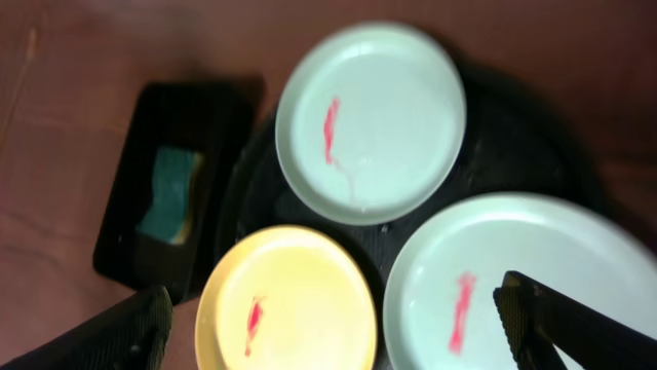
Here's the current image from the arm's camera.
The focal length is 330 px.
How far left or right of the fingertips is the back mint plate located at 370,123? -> right by 4.2 cm
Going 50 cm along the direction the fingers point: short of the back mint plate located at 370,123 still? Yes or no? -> no
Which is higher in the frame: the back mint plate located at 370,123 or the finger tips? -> the back mint plate located at 370,123
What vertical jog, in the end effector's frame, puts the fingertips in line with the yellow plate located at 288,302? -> down by 17.5 cm
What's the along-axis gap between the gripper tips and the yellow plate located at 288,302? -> 18.1 cm
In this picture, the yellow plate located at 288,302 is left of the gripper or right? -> left
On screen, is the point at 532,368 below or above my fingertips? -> below
